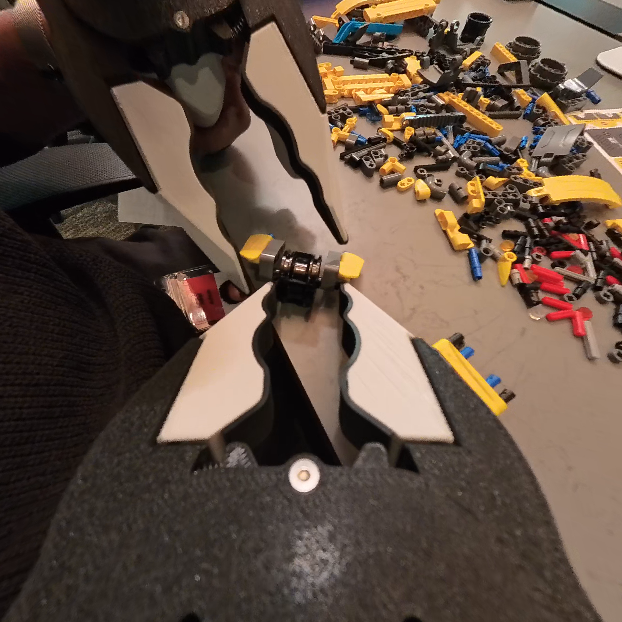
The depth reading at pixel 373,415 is 68 mm.
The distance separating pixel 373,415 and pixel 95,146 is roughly 418 mm.
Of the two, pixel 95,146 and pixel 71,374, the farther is pixel 95,146.
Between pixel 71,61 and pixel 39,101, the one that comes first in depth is pixel 71,61.
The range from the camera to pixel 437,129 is 239 mm.
